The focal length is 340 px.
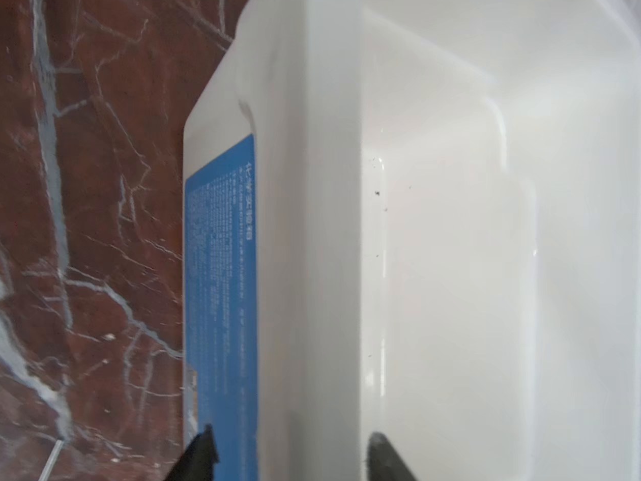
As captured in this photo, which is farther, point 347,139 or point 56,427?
point 56,427

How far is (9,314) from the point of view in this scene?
15.8 centimetres

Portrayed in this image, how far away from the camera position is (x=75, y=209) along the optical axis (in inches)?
7.00

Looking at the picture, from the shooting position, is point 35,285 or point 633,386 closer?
point 35,285

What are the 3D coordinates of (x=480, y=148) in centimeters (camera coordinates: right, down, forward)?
(11.1, -6.0, 25.7)

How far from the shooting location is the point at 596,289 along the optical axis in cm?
22.1

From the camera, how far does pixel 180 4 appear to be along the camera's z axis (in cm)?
21.7

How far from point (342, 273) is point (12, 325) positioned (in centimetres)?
18.7

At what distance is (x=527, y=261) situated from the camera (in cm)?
24.6

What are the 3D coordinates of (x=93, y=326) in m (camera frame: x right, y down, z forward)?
(-0.130, 0.046, 0.181)

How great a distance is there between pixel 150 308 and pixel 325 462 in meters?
0.172

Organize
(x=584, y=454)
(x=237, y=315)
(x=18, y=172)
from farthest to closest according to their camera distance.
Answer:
(x=584, y=454), (x=18, y=172), (x=237, y=315)

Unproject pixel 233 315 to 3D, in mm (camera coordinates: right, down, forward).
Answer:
(-31, 24, 116)

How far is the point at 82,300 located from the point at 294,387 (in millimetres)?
168

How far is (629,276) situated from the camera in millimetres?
211

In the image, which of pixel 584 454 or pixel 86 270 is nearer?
pixel 86 270

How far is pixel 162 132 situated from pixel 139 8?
0.223 ft

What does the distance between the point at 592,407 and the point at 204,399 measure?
23.0cm

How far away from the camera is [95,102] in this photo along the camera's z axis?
0.185 metres

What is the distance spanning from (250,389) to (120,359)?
0.446 ft

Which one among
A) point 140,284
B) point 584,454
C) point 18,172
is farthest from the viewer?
point 584,454

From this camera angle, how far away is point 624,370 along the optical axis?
212 millimetres

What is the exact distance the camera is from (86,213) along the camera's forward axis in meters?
0.181
